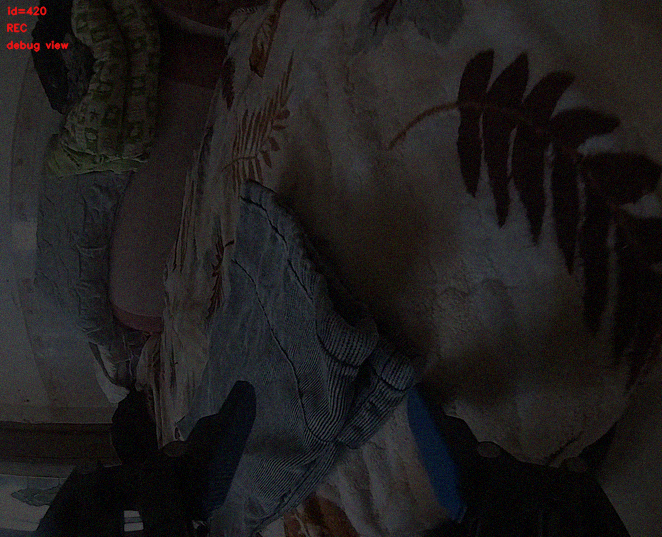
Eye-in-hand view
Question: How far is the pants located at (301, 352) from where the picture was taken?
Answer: approximately 5.7 inches

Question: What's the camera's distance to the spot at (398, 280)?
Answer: approximately 5.0 inches

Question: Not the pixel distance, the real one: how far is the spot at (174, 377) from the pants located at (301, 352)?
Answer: approximately 22.1 inches

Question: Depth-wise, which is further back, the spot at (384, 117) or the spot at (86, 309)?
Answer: the spot at (86, 309)

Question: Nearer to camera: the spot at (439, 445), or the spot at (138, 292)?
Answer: the spot at (439, 445)

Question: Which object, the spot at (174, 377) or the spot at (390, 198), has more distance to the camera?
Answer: the spot at (174, 377)

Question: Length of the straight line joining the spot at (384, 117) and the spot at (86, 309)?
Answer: approximately 36.1 inches

